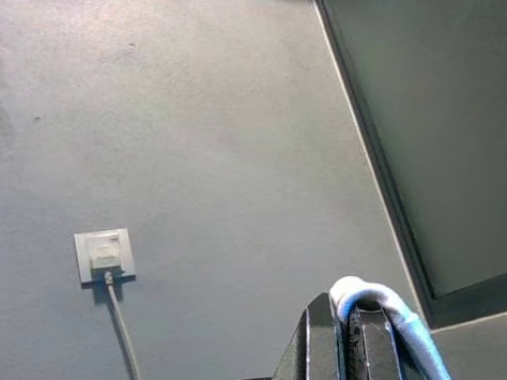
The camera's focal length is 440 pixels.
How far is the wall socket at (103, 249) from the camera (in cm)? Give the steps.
True size ≈ 7.2 cm
Edges: (101, 231), (107, 272)
Size in the image = √((107 − 101)² + (272 − 231)²) = 41 px
Depth = focal length × true size ÷ size in the image = 440 × 7.2 ÷ 41 = 77.3 cm
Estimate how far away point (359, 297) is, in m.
0.096
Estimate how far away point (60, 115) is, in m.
0.783
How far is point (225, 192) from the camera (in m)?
0.862
